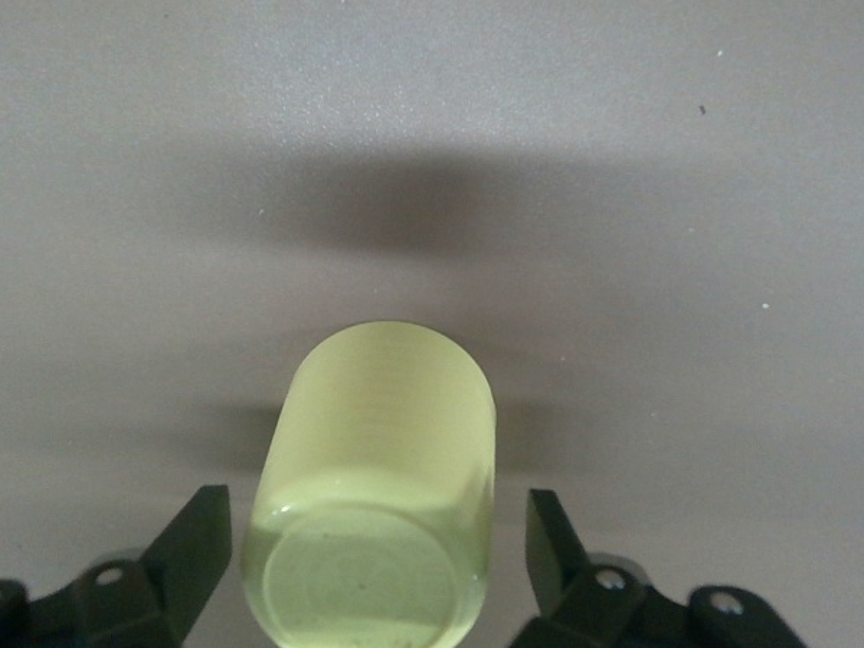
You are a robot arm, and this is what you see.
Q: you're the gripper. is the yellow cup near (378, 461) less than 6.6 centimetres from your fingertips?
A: Yes
